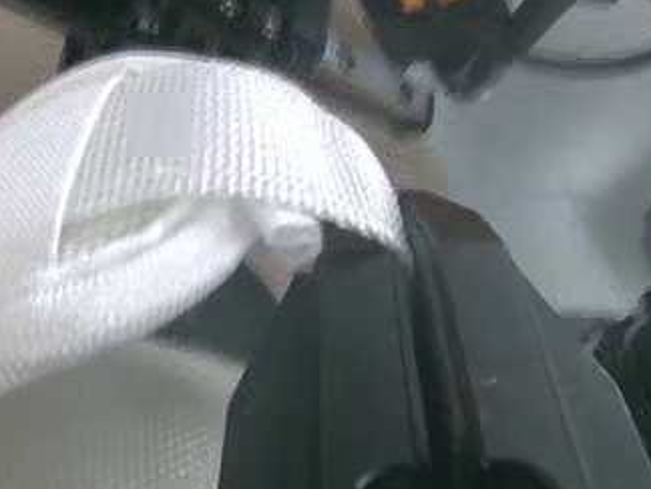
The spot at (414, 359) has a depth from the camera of 69mm.
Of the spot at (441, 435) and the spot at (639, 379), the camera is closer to the spot at (441, 435).
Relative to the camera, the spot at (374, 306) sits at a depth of 69mm.
